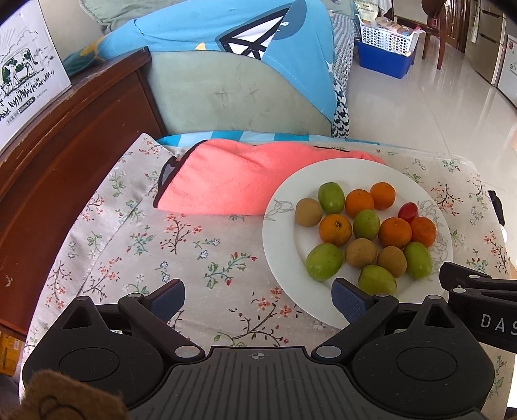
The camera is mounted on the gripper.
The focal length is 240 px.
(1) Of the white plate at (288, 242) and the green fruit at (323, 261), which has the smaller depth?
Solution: The nearer one is the green fruit.
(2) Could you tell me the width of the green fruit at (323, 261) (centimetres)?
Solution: About 3.3 cm, judging by the image.
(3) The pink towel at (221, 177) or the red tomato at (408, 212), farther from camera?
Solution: The pink towel lies farther out.
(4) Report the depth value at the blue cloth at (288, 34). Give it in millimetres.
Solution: 243 mm from the camera.
